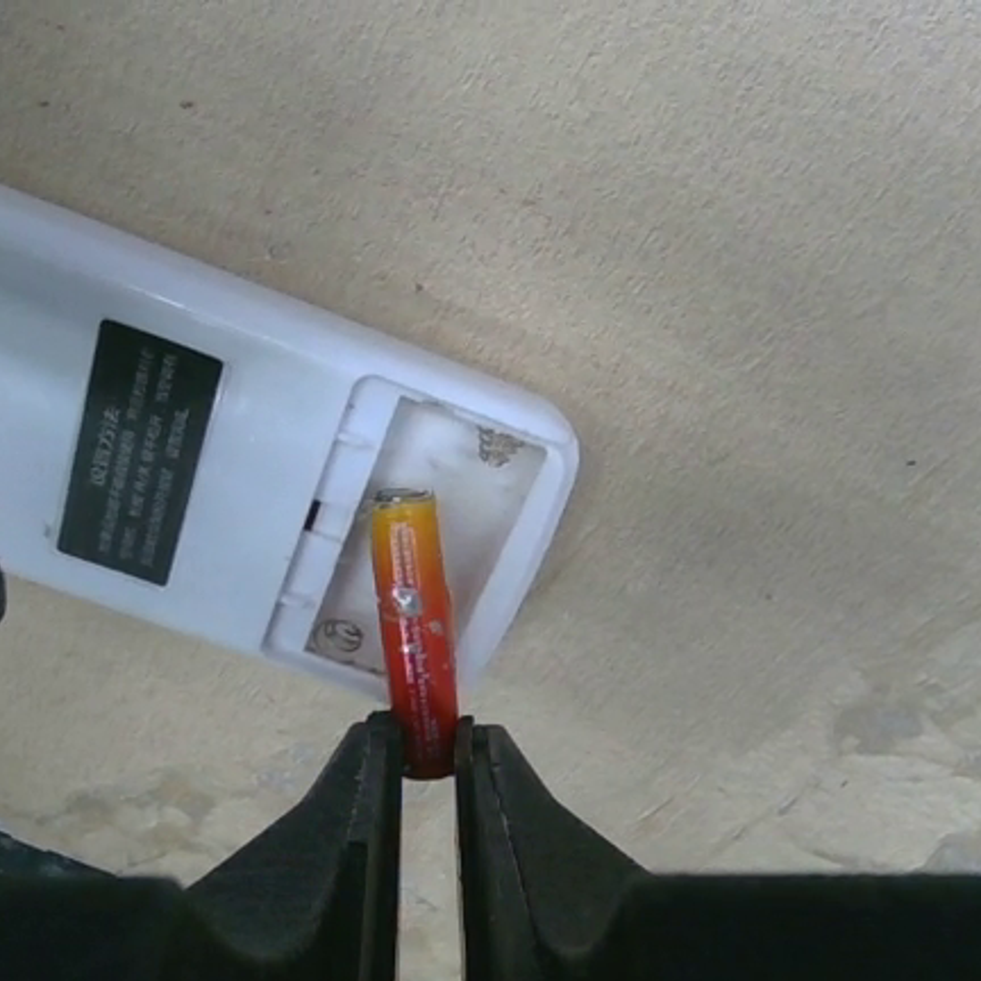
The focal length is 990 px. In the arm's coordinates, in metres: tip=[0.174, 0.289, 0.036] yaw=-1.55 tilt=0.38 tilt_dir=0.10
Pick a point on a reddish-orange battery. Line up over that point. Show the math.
Reddish-orange battery: at (409, 577)
Going straight down, the gripper lands at: (436, 683)
Error right in the picture ≈ -0.003 m
Error up in the picture ≈ 0.025 m
Picture right, in the arm's axes = (cos(yaw), sin(yaw)) = (cos(-1.55), sin(-1.55)) = (0.021, -1.000)
Picture up, in the arm's axes = (-sin(yaw), cos(yaw)) = (1.000, 0.021)
Move = error right * picture right + error up * picture up = -0.003 * (0.021, -1.000) + 0.025 * (1.000, 0.021) = (0.025, 0.004) m
Target = tip + move = (0.174, 0.289) + (0.025, 0.004) = (0.199, 0.293) m
Distance to move = sqrt(0.025^2 + 0.004^2) = 0.025 m
Lined up before moving (within 0.02 m)? 0.025 >= 0.02, so no
